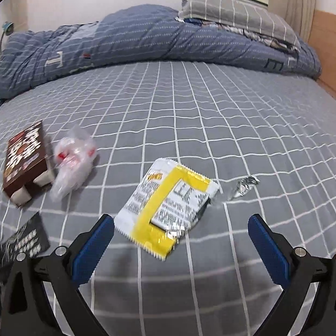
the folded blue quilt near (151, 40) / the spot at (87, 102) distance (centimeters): 41.7
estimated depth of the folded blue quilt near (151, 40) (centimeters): 54.6
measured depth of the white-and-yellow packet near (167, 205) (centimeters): 16.5
